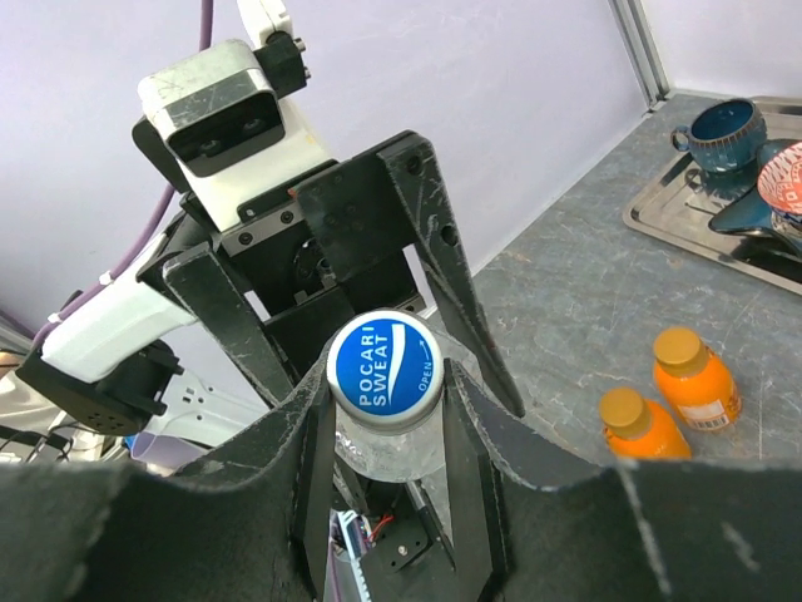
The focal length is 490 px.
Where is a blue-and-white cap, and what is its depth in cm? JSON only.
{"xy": [385, 356], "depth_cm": 12.3}
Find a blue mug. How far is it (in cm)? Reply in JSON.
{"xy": [724, 137], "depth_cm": 60.9}
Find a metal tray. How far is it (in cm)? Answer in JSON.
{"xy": [672, 210], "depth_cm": 67.1}
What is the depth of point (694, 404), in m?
0.446
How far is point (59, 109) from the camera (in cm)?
60.3
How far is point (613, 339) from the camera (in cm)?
61.0
